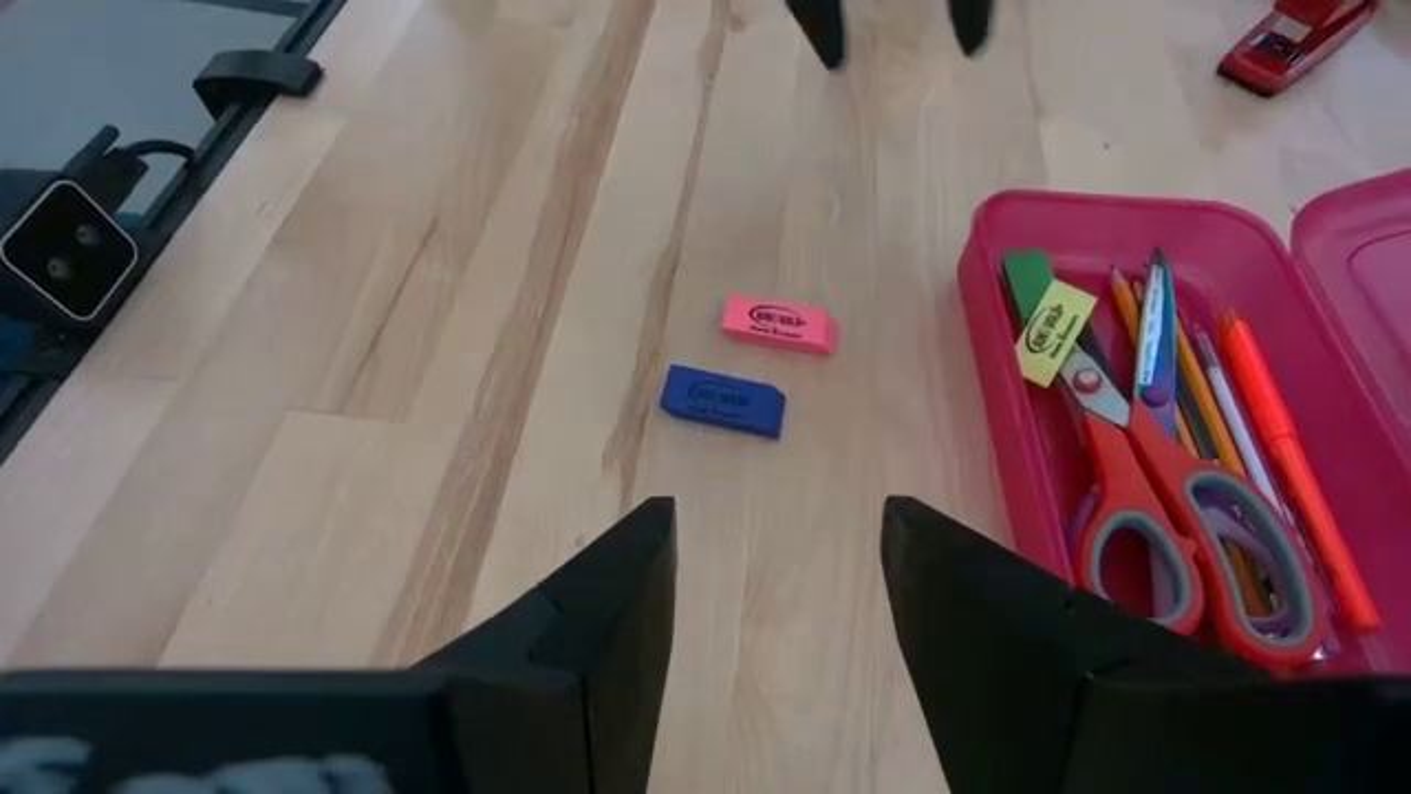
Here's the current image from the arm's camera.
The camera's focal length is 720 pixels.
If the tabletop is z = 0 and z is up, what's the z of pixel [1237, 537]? ~0.02 m
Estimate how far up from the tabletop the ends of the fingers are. ~0.15 m
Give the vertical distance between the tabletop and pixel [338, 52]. ~0.00 m
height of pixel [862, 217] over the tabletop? ~0.00 m
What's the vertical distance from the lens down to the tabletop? ~0.25 m
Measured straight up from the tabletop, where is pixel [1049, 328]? ~0.02 m
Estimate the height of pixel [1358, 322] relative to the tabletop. ~0.03 m
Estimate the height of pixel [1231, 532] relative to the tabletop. ~0.02 m
